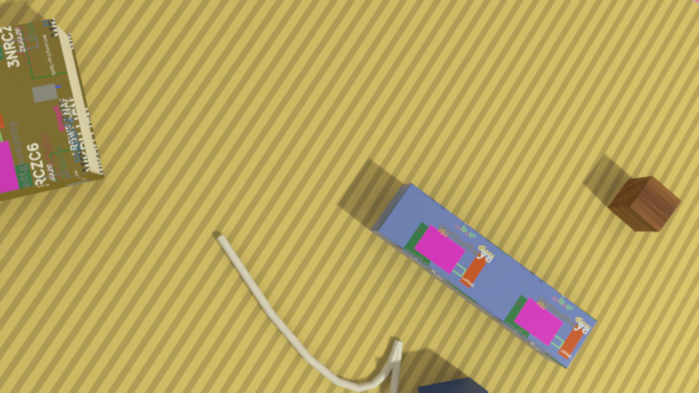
**How far does point (x=458, y=270) lie from the point of view of this shot? Give it in centimeters.**
It's 45.2 centimetres away.

**In this picture, how far from the camera is point (x=8, y=125)? Give it in centimeters.**
41.3 centimetres or so.

**If I drew a straight line from the box @ (x=484, y=275) to the cube @ (x=644, y=204), how long would it be? Give it in centimeters.**
Best guess: 14.9 centimetres.

**camera to the cube @ (x=644, y=204) distance pls
Give it in centimeters.**
Approximately 47.7 centimetres.

